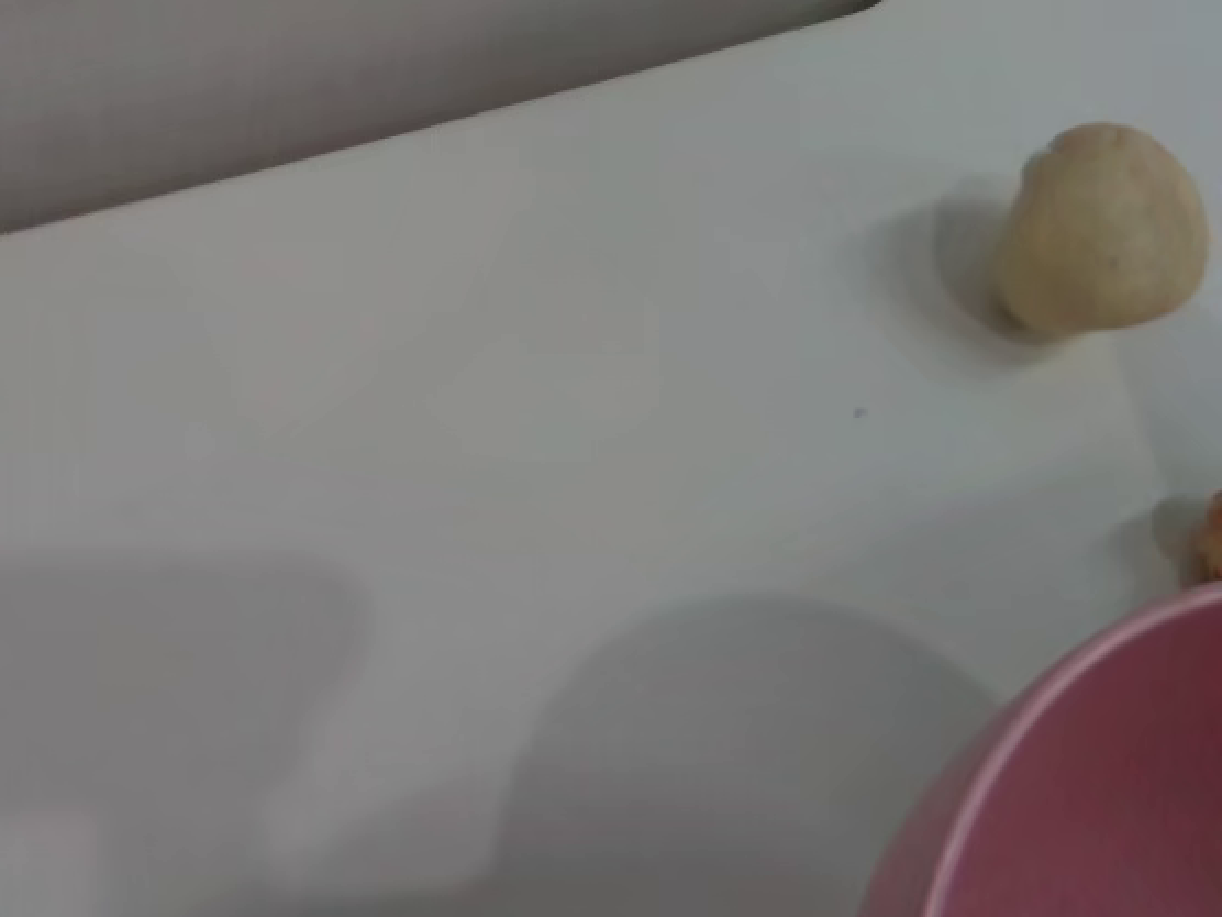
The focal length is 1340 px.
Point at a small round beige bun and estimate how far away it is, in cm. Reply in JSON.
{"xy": [1102, 251], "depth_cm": 37.1}
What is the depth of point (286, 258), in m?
0.37
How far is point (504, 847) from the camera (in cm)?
29.6
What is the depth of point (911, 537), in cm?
36.1
